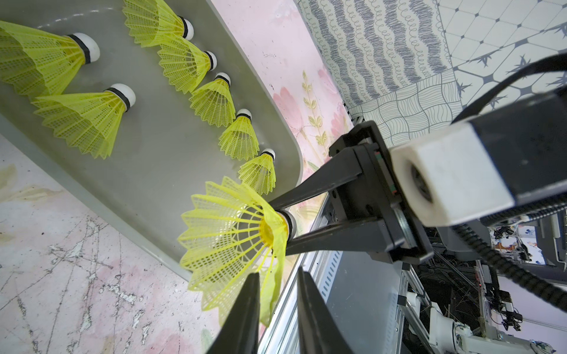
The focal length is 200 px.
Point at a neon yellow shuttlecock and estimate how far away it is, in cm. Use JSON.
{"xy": [83, 117], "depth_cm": 17.3}
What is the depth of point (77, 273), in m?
0.201
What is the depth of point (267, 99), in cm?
32.7
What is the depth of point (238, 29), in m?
0.383
